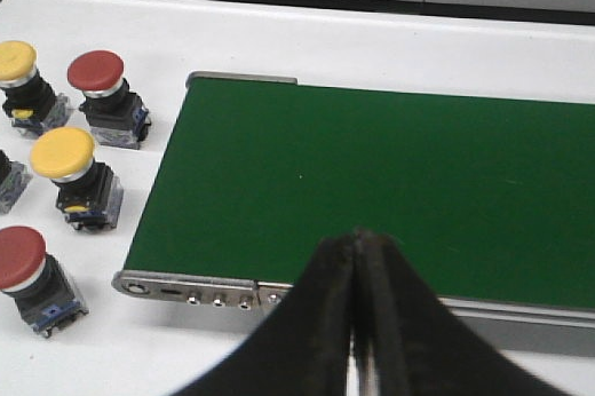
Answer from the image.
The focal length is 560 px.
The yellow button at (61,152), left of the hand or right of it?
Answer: left
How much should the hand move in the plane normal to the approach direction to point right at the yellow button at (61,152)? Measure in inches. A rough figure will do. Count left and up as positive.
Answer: +7, -2
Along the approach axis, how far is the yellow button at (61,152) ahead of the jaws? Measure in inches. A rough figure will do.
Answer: 9
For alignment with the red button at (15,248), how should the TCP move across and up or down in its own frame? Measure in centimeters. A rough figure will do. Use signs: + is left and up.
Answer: +18, -9
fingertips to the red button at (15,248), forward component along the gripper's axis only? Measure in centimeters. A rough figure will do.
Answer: 18
